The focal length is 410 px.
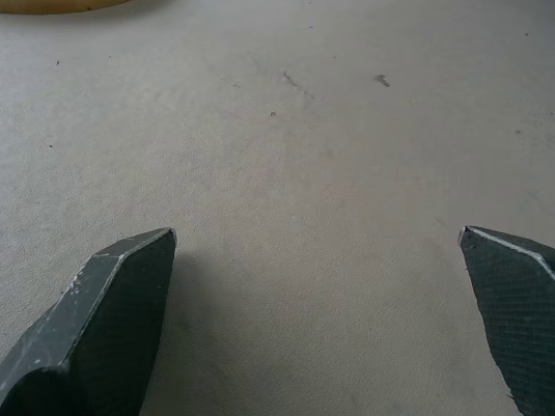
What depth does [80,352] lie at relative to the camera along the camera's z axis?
2.32 inches

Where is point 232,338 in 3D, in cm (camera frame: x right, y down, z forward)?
(-1.0, 2.9, 9.2)

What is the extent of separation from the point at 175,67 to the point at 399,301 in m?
0.12

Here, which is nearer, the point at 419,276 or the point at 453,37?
the point at 419,276

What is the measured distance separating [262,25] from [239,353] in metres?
0.15

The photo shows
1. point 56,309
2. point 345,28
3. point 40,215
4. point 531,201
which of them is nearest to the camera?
point 56,309

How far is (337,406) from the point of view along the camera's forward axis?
0.277 feet

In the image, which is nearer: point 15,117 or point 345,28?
point 15,117

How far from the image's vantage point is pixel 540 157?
14.5cm

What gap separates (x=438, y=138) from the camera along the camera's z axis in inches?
5.74

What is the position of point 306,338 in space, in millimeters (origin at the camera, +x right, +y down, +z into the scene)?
(7, 30, 93)

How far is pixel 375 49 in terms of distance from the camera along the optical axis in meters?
0.18

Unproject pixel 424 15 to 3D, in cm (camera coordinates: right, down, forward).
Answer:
(7.5, -9.8, 21.0)

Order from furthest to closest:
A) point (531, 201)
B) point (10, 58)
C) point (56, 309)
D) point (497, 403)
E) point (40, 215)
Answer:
point (10, 58) > point (531, 201) > point (40, 215) > point (497, 403) > point (56, 309)

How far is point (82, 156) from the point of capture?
0.406 ft

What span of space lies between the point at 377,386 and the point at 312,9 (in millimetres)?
177

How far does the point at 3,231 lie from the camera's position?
4.06 inches

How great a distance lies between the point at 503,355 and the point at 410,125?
91 millimetres

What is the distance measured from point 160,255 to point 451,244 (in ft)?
0.26

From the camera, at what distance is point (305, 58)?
0.565 ft

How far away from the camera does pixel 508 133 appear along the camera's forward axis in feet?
0.50

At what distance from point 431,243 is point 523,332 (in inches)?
1.61

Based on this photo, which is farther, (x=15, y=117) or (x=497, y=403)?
(x=15, y=117)
